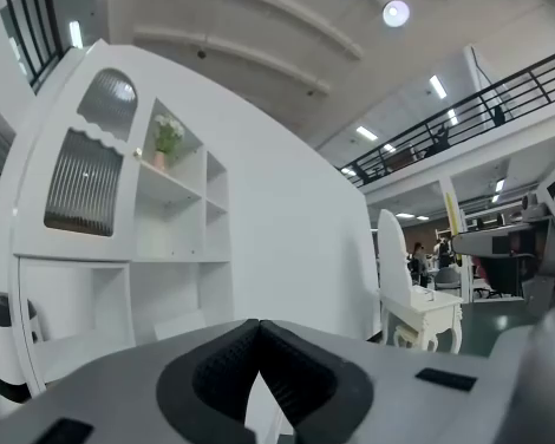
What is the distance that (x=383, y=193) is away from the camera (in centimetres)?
416.3

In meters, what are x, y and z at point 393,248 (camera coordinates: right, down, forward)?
(1.095, 0.235, 1.536)

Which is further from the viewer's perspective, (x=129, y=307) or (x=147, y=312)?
(x=147, y=312)

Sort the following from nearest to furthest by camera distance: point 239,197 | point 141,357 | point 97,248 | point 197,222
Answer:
1. point 141,357
2. point 97,248
3. point 197,222
4. point 239,197

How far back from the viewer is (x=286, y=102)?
472.0 cm

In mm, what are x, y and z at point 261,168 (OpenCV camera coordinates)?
(-138, -488, 1578)

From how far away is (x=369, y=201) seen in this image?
4523mm

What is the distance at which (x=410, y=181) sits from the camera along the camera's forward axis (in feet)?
11.740

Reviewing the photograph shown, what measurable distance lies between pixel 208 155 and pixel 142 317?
1.057 m

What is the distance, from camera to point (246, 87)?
417.4cm

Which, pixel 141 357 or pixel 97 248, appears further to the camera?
pixel 97 248

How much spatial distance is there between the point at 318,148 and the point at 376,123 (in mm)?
1990

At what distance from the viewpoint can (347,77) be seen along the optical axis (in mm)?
4083

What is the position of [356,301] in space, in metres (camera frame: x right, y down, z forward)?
(0.926, 0.907, 1.892)

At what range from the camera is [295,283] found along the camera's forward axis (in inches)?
57.79

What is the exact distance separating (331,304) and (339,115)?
536.9 cm

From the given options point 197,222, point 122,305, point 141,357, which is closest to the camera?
point 141,357

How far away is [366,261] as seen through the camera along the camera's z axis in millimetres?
2214

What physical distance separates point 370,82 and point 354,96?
600 mm

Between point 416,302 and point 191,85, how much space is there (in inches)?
109.90

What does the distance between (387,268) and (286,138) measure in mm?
1765

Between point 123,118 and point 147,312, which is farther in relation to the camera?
point 147,312

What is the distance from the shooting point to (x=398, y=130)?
479.9 centimetres
